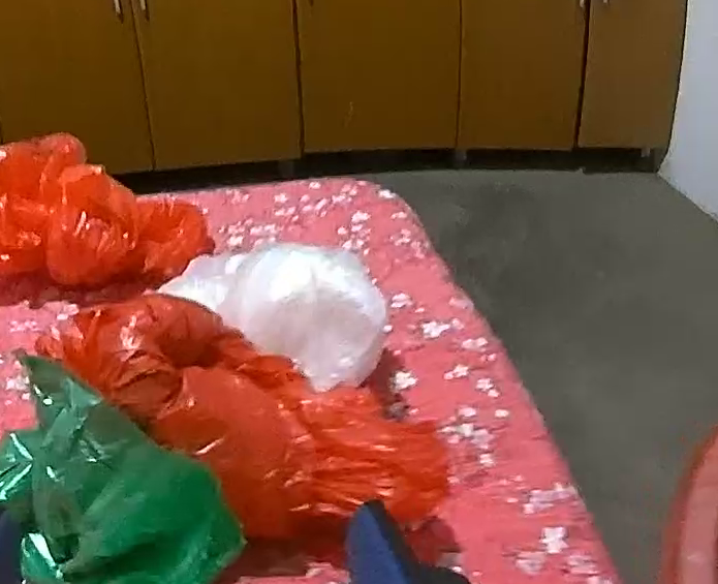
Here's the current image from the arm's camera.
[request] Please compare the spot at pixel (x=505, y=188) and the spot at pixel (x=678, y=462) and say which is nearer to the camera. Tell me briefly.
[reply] The spot at pixel (x=678, y=462) sits closer.
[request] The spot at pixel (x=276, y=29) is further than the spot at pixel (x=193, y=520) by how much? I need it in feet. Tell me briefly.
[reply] Something like 4.2 feet.
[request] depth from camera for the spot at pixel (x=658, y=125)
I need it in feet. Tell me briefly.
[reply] Its depth is about 5.8 feet.
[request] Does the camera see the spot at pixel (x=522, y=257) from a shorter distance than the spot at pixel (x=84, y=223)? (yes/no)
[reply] no
